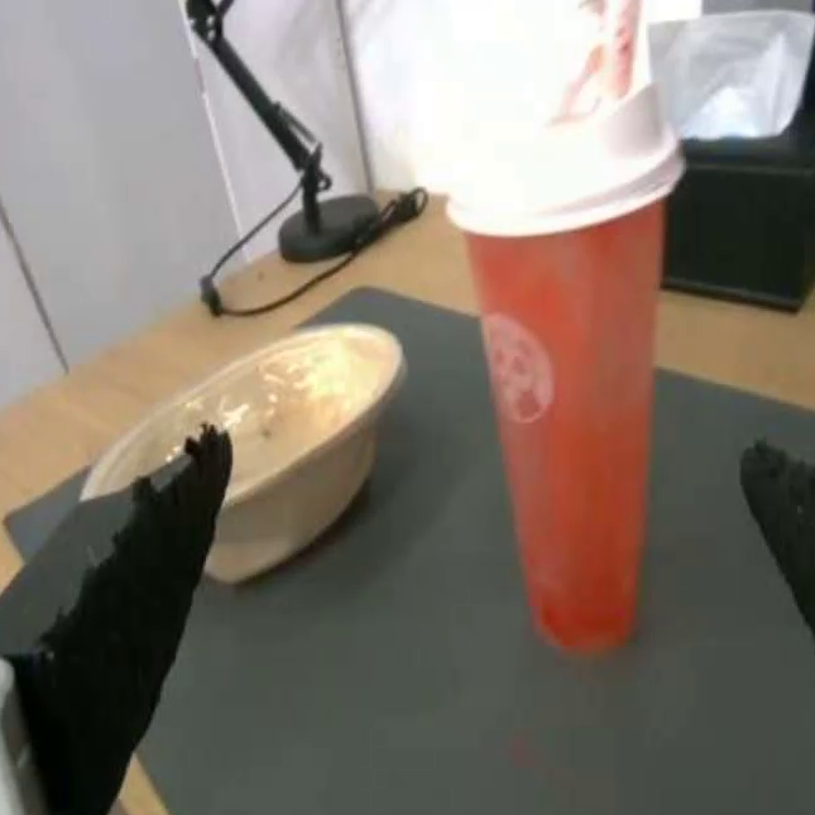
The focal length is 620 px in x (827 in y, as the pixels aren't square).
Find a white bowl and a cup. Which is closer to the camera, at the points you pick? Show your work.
White bowl: pixel (301, 402), depth ≈ 46.7 cm
Cup: pixel (557, 210), depth ≈ 21.5 cm
Comparison: 21.5 < 46.7
Closer to the camera: cup
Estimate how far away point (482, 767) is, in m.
0.298
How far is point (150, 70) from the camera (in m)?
1.080
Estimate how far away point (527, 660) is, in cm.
33.5
